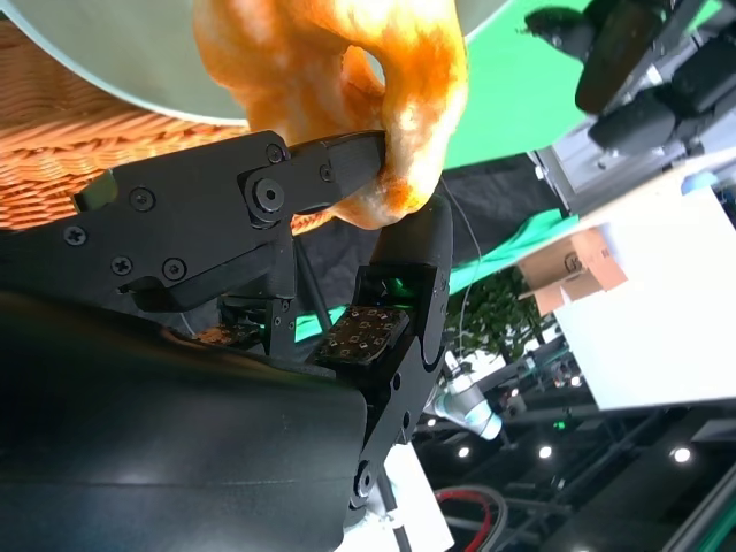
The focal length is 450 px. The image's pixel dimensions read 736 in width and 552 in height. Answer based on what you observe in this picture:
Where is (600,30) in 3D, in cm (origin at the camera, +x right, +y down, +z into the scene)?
(10.1, -10.8, 19.6)

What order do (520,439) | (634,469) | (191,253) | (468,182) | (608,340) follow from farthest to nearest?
(520,439) > (634,469) > (608,340) > (468,182) > (191,253)

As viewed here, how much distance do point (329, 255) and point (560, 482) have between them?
205.04 inches

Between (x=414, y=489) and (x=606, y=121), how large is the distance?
220.8 centimetres

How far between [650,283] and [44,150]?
8.440 ft

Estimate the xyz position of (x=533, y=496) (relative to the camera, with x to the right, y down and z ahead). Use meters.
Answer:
(1.857, 2.580, 5.158)

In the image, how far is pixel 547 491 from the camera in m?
5.04

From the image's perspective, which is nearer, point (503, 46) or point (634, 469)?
point (503, 46)

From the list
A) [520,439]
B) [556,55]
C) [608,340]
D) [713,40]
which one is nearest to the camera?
[713,40]

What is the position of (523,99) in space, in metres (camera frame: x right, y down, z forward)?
(0.183, -0.214, 0.541)

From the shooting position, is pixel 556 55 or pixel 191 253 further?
pixel 556 55

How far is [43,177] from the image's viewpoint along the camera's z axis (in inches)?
11.60

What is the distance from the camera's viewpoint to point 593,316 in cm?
260.2

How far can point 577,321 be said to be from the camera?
271.2 cm

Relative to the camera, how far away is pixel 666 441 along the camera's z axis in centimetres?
456.7

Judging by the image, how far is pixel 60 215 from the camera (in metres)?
0.32

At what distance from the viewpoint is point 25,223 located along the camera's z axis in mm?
310

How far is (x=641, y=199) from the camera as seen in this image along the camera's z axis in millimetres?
2002

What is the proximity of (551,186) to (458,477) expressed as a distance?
6021 mm

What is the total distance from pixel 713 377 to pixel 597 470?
3.31 m

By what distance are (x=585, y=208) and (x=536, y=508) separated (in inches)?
162.18

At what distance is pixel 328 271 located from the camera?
914mm

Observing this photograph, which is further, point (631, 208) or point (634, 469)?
point (634, 469)
